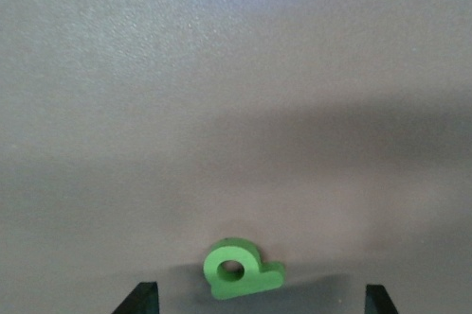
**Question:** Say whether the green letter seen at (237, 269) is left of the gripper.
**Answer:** yes

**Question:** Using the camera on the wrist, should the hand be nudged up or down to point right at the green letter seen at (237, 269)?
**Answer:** up

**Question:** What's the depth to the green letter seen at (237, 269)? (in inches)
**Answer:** 6.4

